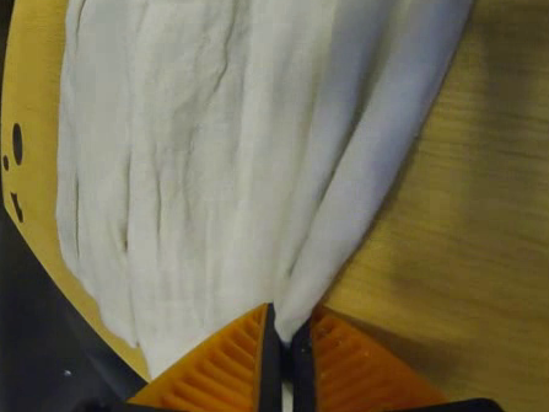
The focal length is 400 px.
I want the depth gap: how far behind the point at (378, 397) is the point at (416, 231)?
0.03 m
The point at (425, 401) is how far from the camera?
0.08 m
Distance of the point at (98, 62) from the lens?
0.22 m
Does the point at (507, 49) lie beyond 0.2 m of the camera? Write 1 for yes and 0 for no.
0
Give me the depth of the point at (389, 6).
0.10 m
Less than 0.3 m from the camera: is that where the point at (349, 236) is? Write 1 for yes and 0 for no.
1
